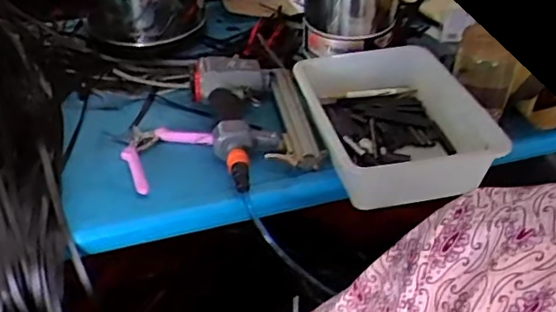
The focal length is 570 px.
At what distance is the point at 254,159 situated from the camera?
75.7cm

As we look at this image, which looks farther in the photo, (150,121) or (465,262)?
(150,121)

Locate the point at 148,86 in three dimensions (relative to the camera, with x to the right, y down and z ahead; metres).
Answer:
(-0.210, -0.112, 0.928)

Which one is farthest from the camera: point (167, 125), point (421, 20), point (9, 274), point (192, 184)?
point (421, 20)

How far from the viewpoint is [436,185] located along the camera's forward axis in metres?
0.69

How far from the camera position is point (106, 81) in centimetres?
93.0

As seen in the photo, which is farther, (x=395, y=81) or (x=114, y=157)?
(x=395, y=81)

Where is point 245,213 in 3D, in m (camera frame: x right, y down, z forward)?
(-0.042, 0.073, 0.728)

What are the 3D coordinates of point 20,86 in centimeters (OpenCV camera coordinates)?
(-37.5, -10.1, 83.4)

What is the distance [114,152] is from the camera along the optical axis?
2.627ft

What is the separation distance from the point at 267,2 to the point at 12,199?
621 millimetres

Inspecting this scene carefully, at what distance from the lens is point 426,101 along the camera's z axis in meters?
0.85

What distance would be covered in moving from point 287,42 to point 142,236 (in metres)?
0.47

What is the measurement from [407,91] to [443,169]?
9.53 inches

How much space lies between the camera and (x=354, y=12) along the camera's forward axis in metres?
0.93

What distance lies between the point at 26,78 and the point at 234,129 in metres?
0.33

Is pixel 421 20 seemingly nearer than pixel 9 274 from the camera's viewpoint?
No

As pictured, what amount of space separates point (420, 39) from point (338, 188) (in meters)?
0.43

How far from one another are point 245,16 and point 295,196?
0.49 meters

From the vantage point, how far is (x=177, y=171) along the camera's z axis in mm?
759

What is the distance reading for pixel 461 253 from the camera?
0.840ft

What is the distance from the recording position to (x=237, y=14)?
3.636 ft

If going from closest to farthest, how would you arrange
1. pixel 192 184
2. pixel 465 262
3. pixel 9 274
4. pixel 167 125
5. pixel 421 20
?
1. pixel 465 262
2. pixel 9 274
3. pixel 192 184
4. pixel 167 125
5. pixel 421 20
